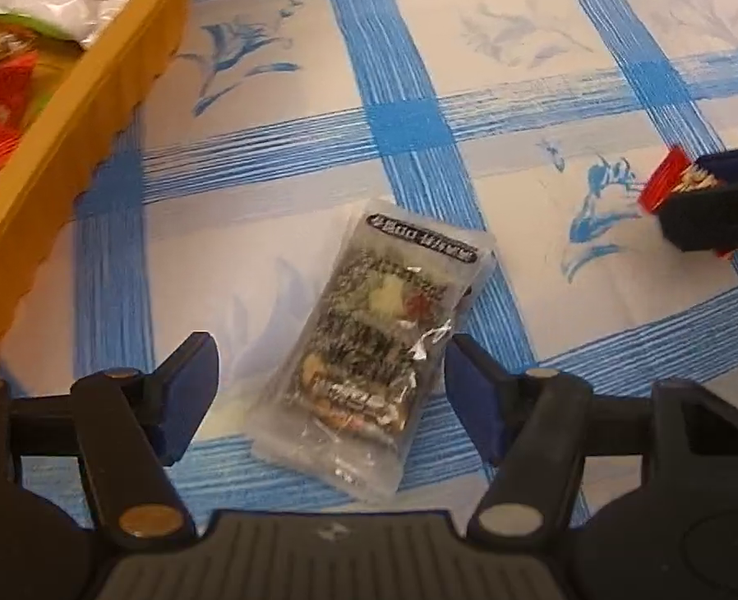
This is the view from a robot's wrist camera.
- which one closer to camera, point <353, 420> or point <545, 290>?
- point <353, 420>
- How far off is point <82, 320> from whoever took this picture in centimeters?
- roughly 18.9 centimeters
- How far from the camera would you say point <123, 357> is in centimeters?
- roughly 18.4 centimeters
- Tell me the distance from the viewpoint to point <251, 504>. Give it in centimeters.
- roughly 16.8 centimeters
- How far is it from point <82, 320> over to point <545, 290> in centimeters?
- roughly 15.3 centimeters
